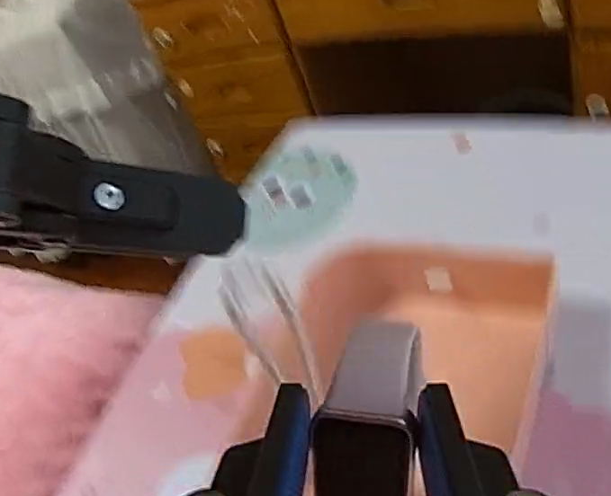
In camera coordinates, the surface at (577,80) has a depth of 29 in.
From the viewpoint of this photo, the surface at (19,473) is 20 in away.
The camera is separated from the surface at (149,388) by 14 in.
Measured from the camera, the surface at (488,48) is 39 in away.
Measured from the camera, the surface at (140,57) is 47 in away.
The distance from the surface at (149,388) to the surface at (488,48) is 36 in.
